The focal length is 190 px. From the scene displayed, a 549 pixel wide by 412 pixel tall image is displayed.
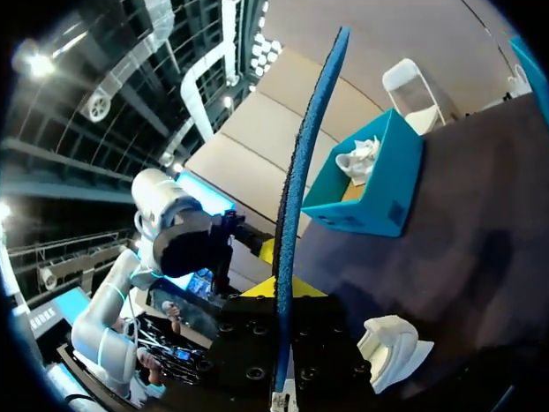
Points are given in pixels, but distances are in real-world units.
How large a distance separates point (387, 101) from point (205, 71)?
460.0 centimetres

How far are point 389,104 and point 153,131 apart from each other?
19.716 feet

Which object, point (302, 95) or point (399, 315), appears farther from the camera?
point (302, 95)

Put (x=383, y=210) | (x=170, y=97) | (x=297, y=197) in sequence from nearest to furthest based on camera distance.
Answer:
(x=297, y=197), (x=383, y=210), (x=170, y=97)

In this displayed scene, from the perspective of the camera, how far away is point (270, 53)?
3715 millimetres

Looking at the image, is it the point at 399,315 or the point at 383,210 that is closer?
the point at 399,315

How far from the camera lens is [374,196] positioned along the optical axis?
323mm

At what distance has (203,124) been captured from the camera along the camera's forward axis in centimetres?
519.8

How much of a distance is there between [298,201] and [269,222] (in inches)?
74.63

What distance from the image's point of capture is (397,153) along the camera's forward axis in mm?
346

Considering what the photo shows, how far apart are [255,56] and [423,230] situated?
19.961 ft

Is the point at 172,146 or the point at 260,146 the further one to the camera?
the point at 172,146

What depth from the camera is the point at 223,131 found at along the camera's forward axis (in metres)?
2.143

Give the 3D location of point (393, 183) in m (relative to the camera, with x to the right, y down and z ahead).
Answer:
(0.252, -0.050, 0.336)

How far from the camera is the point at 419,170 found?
361mm

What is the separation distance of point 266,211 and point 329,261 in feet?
4.792

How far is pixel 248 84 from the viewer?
512.4 centimetres

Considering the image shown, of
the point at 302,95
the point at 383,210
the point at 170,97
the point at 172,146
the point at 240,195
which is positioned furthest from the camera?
the point at 172,146

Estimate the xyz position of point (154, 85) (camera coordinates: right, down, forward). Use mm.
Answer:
(-3049, -3025, 3201)

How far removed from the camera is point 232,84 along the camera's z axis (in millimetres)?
5077

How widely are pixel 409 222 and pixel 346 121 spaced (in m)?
2.370

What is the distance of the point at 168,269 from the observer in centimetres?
19.1

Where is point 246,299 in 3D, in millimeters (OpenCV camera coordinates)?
(-13, 43, 78)
